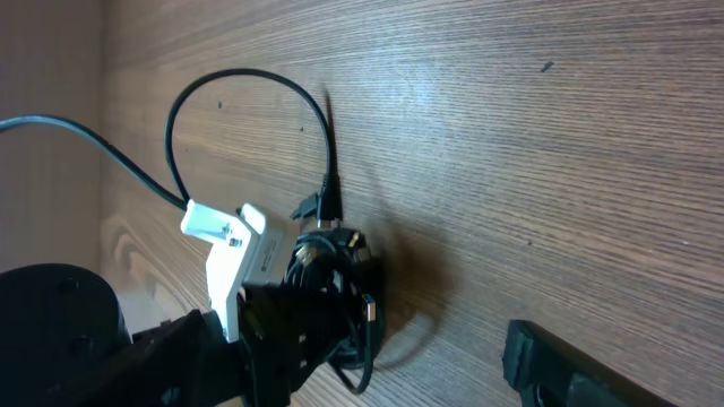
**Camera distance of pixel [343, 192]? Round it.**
0.30 m

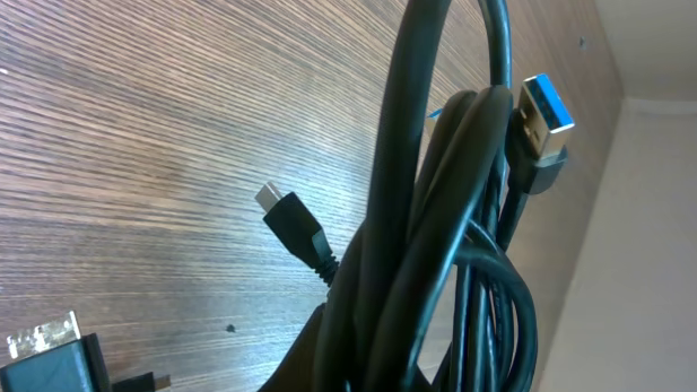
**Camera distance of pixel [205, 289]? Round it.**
0.19 m

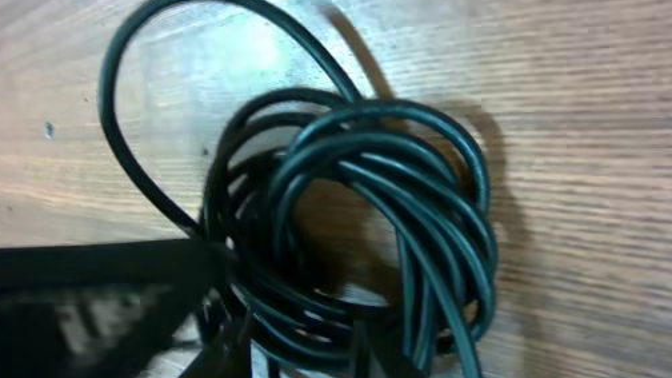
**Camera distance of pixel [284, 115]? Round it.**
0.17 m

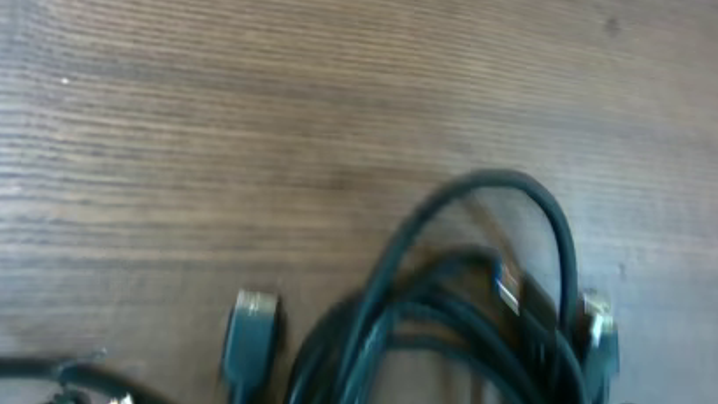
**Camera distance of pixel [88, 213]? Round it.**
0.16 m

